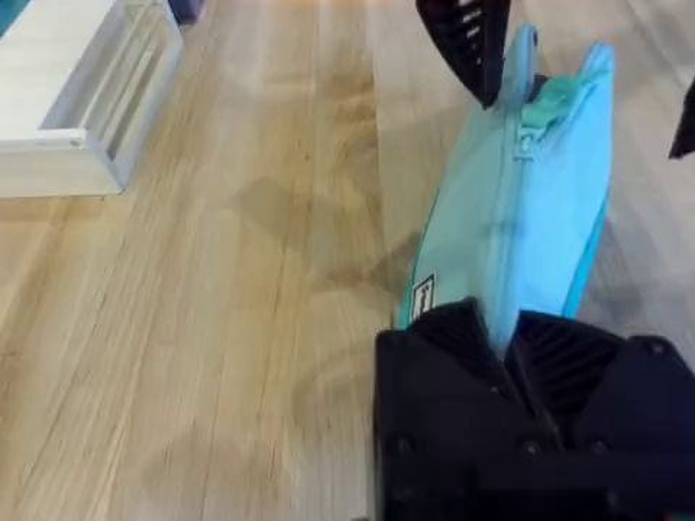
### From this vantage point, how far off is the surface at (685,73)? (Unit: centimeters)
Estimated at 38.7 centimeters.

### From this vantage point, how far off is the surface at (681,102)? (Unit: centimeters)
Estimated at 36.9 centimeters.

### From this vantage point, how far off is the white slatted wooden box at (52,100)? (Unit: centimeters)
Estimated at 36.0 centimeters.

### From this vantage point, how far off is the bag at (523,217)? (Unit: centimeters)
Estimated at 20.3 centimeters.

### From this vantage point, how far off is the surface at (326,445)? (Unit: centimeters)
Estimated at 25.4 centimeters.

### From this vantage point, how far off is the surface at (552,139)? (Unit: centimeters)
Estimated at 22.2 centimeters.

